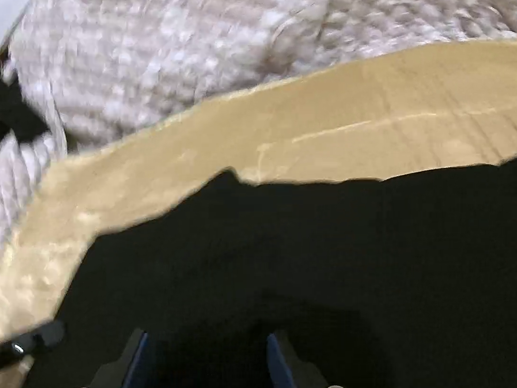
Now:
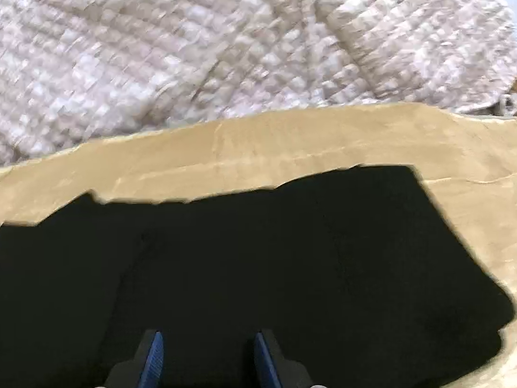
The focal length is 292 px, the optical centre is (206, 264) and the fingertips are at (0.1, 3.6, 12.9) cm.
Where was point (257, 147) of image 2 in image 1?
[430, 97]
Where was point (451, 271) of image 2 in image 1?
out of view
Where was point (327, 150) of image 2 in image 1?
[512, 102]
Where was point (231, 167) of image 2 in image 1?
[416, 125]
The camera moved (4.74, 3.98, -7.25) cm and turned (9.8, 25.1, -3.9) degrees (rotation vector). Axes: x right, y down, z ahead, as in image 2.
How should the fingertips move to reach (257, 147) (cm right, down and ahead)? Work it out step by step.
In image 1: (430, 97)
Lens distortion: too large to triangulate
Estimated depth ≈ 32.3 cm
Right of the camera ≈ 6.0 cm
Down from the camera ≈ -13.8 cm
From the fingertips = (right, down, depth) - fingertips = (6.0, -13.8, 32.3) - (0.1, 3.6, 12.9) = (5.9, -17.4, 19.4) cm
Would the fingertips close on that exact spot? no
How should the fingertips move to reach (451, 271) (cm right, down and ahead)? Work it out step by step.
In image 1: out of view, so can't triangulate
Estimated depth ≈ 11.9 cm
Right of the camera ≈ 13.6 cm
Down from the camera ≈ 0.4 cm
From the fingertips = (right, down, depth) - fingertips = (13.6, 0.4, 11.9) - (0.1, 3.6, 12.9) = (13.5, -3.2, -1.0) cm
Would the fingertips close on that exact spot? no
